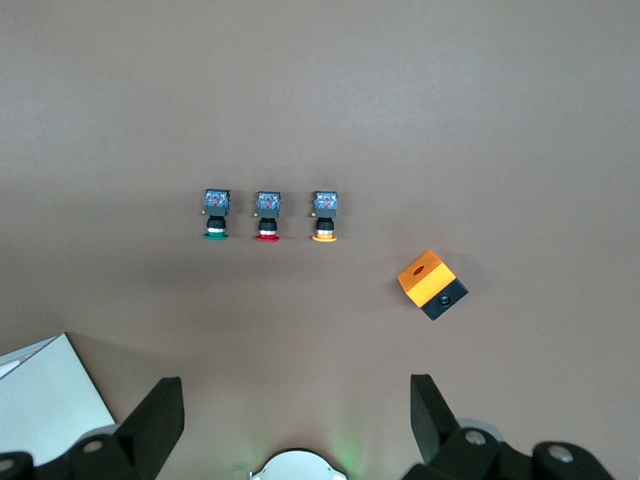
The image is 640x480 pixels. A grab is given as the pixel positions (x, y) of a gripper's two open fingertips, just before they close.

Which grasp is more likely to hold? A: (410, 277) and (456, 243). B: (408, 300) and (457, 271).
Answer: B

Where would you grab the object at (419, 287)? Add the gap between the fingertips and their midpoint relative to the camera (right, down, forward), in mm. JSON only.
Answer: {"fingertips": [[410, 303], [454, 267]], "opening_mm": 90, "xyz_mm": [172, 69, 607]}

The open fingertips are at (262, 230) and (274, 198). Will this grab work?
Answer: No

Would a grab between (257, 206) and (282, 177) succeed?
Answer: No

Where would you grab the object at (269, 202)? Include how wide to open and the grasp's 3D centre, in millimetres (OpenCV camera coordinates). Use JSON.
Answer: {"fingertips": [[250, 213], [285, 215]], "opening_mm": 56, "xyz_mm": [-86, -43, 617]}

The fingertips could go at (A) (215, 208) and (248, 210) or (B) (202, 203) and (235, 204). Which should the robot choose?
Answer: B

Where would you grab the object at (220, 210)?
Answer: [[200, 210], [236, 214]]

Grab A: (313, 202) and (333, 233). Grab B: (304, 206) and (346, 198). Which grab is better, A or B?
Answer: B

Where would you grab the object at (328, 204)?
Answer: [[306, 213], [341, 214]]

